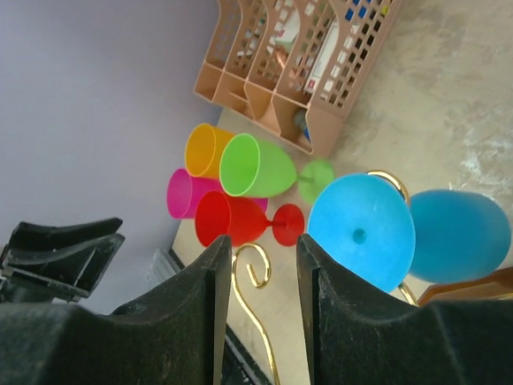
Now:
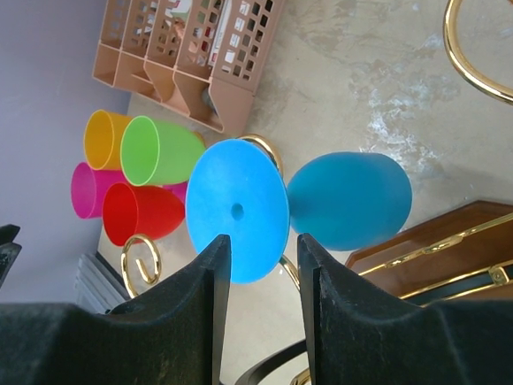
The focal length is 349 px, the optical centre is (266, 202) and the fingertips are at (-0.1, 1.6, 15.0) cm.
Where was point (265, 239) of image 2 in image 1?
[386, 264]
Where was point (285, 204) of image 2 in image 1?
[412, 236]
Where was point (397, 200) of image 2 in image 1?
[496, 242]
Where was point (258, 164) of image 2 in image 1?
[388, 197]
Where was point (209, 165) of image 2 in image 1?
[337, 192]
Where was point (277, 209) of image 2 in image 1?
[402, 239]
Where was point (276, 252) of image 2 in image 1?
[396, 278]
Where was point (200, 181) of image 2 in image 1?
[327, 205]
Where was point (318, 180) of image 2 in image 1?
[425, 216]
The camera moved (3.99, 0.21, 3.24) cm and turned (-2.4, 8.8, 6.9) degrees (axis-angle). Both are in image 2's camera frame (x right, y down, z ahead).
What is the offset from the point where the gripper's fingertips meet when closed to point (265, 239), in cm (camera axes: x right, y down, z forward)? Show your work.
Same point in image 1: (386, 264)
Lens distortion: small
With the camera's turn undone = (386, 264) rotated by (2.4, -8.8, -6.9) degrees = (334, 236)
Shift in x = 334 − 265 = 69 px
Pixels from centre = 334 − 266 = 68 px
Depth = (focal length × move right − pixels from centre × move ahead) / shift = (349 × 3.99 − 68 × 3.24) / 69 = (1392.51 − 220.32) / 69 = 1172.19 / 69 = 17.0 cm
Right of the camera = (x − centre x) × depth / focal length = (265 − 266) × 17.0 / 349 = 0.0 cm
Down from the camera = (y − centre y) × depth / focal length = (239 − 202) × 17.0 / 349 = 1.8 cm
From the fingertips = (right, down, depth) − fingertips = (0.0, 1.8, 17.0) − (-0.1, 1.6, 15.0) = (0.1, 0.2, 2.0) cm
Is that point where the fingertips would close? maybe
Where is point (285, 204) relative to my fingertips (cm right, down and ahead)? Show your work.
Same point in image 1: (412, 236)
Lens distortion: small
With the camera's turn undone = (412, 236) rotated by (2.4, -8.8, -6.9) degrees = (354, 206)
Shift in x = 354 − 285 = 69 px
Pixels from centre = 354 − 266 = 88 px
Depth = (focal length × move right − pixels from centre × move ahead) / shift = (349 × 3.99 − 88 × 3.24) / 69 = (1392.51 − 285.12) / 69 = 1107.39 / 69 = 16.0 cm
Right of the camera = (x − centre x) × depth / focal length = (285 − 266) × 16.0 / 349 = 0.9 cm
Down from the camera = (y − centre y) × depth / focal length = (204 − 202) × 16.0 / 349 = 0.1 cm
From the fingertips = (right, down, depth) − fingertips = (0.9, 0.1, 16.0) − (-0.1, 1.6, 15.0) = (1.0, -1.5, 1.0) cm
Is that point where the fingertips would close? no
